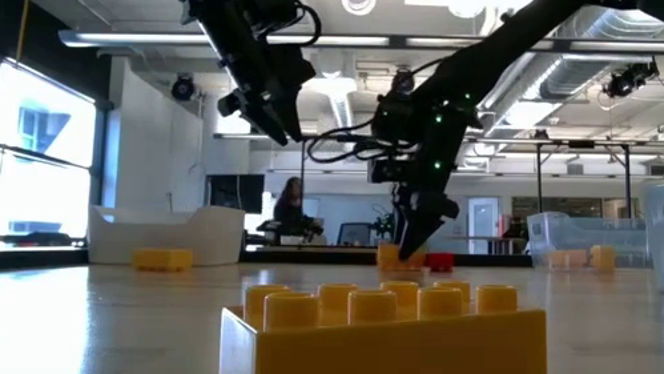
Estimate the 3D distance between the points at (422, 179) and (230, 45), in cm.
31.1
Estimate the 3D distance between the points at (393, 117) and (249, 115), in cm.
21.2
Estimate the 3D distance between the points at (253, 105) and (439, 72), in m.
0.279
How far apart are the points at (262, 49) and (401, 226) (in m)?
0.318
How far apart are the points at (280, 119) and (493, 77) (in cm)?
29.9
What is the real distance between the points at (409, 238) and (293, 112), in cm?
24.7
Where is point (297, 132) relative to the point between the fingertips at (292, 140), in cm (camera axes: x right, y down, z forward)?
1.2, -0.9, -2.2
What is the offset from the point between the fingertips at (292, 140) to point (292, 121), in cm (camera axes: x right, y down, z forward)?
0.7, -2.2, -3.5
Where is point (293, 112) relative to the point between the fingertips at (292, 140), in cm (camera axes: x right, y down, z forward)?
0.9, -3.6, -3.5
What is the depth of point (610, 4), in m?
0.541
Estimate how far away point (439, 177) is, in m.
0.593
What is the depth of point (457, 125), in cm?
58.9
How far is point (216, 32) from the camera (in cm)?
57.1
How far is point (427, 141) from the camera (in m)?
0.595
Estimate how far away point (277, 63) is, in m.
0.615
